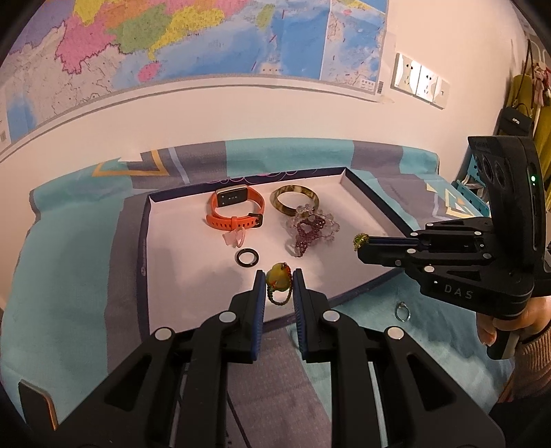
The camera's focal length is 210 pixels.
Judging from the image, how far is the shallow white tray at (179, 248) from the orange watch at (238, 206)? A rough figure will do. Reply in plain English.
=> 94 mm or so.
Of the two, the pink charm at (236, 237) and the orange watch at (238, 206), which one is farther back? Reply in plain English.
=> I'd go with the orange watch.
What margin of depth does the point at (158, 102) have over the yellow pendant at (278, 277)? A rough figure will do. Reply in plain English.
=> The point at (158, 102) is farther by 125 mm.
Could you check if the shallow white tray at (179, 248) is closer to the camera than 470 mm? (Y/N)
=> Y
i need the depth for the point at (412, 201)
A rough figure will do. Reply in plain English.
=> Looks like 328 mm.
For the log: distance between the pink charm at (236, 237) and the yellow pendant at (278, 277)? A rough figure will do. Reply in plain English.
=> ~112 mm
Depth estimate for the point at (262, 344), please. A rough figure will do. Reply in plain English.
=> Looks like 150 mm.
